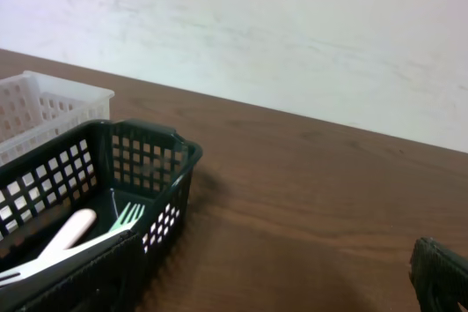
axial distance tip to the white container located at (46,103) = 27.4 cm
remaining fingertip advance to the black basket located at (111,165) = 20.5 cm
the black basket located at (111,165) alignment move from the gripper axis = 18.2 cm left, 7.2 cm down
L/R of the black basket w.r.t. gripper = Left
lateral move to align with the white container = 29.0 cm left
